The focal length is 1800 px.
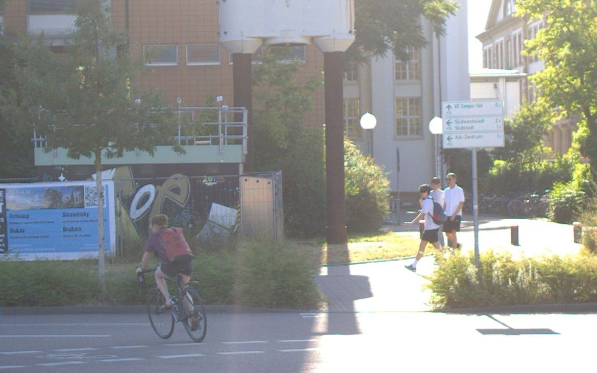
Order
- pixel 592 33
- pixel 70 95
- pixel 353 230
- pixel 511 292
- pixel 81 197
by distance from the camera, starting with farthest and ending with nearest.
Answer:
pixel 592 33 → pixel 353 230 → pixel 81 197 → pixel 70 95 → pixel 511 292

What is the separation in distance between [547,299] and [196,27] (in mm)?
41188

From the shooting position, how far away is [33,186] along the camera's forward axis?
132 ft

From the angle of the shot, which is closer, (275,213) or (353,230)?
(275,213)

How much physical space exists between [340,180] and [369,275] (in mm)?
15575

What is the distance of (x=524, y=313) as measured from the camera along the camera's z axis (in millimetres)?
27304

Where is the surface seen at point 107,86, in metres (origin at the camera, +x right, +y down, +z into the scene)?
(-3.21, -1.68, 30.32)

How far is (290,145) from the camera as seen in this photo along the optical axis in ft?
174

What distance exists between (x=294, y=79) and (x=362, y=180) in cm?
596

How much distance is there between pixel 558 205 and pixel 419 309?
42927mm

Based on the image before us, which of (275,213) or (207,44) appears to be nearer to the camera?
(275,213)

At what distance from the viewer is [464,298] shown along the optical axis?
29.5 m

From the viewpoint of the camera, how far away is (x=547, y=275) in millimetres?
29275

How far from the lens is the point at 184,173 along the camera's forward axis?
1619 inches

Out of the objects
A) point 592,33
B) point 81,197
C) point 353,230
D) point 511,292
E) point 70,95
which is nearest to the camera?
point 511,292

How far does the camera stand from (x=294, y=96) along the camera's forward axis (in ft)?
183

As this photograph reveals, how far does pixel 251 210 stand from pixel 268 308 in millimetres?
11783

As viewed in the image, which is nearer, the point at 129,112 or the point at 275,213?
the point at 129,112

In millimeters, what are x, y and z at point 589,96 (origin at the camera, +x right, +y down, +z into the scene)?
(10805, -3326, 67289)

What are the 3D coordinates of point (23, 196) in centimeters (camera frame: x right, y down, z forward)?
(-618, 23, 4031)

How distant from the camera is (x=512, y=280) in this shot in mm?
28967

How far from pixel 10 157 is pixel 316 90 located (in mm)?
12422

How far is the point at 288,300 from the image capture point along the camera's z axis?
29.7 meters
